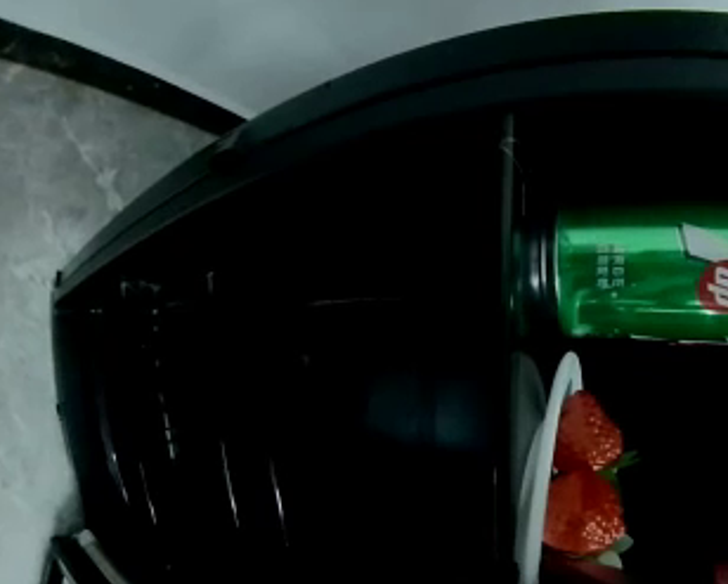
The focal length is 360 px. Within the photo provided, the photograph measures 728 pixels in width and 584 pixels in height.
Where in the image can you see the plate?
(533,566)

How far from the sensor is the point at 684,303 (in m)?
0.089

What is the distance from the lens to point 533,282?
119 mm

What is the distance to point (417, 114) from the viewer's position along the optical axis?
11.5 centimetres

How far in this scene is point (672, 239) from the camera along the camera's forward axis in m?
0.091

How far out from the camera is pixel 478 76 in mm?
104

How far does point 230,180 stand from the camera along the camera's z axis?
176 millimetres

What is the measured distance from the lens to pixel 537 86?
92 mm

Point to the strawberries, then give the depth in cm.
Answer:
(582, 474), 9.9 cm
